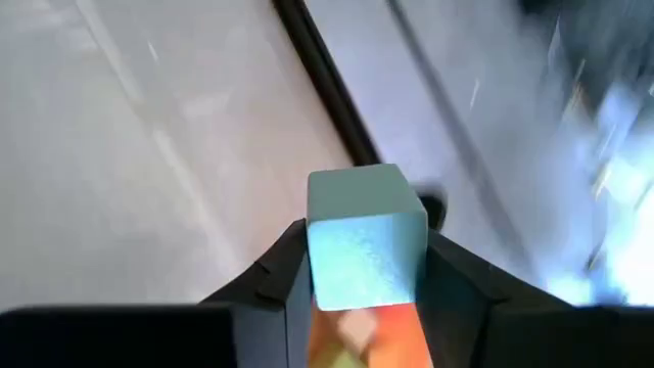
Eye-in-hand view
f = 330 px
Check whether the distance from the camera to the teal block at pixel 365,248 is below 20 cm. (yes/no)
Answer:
yes
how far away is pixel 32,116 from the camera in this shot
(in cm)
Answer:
roughly 22.0 cm
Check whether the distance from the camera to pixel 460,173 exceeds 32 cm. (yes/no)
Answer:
yes
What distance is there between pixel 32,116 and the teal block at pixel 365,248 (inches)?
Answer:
roughly 10.0 in
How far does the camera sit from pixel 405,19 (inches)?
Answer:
roughly 16.5 in
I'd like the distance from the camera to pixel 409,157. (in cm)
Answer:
roughly 38.2 cm
